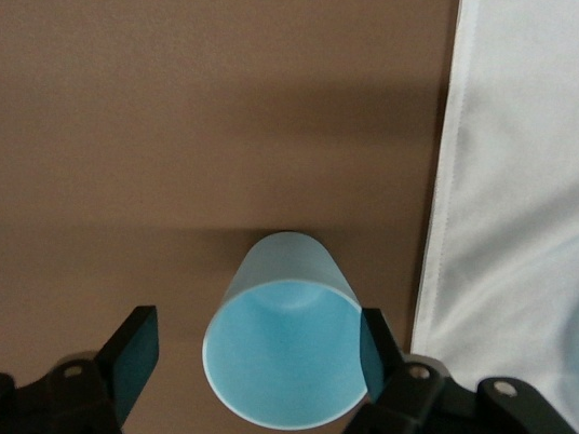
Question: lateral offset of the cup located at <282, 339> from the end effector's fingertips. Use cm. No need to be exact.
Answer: 1 to the right

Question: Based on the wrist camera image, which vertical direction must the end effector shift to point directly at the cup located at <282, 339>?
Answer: down

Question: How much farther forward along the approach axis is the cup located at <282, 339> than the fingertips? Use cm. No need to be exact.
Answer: 8

